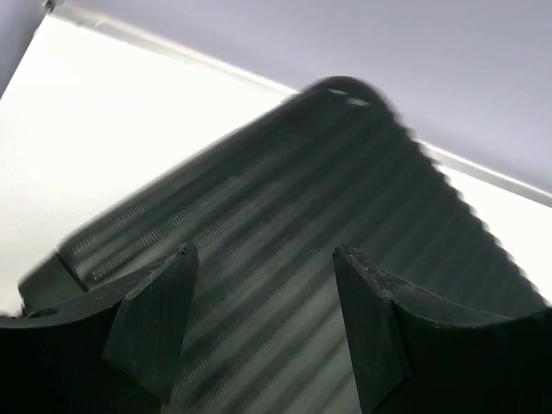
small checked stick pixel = Small checked stick not found.
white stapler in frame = No.
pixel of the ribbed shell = (x=285, y=225)
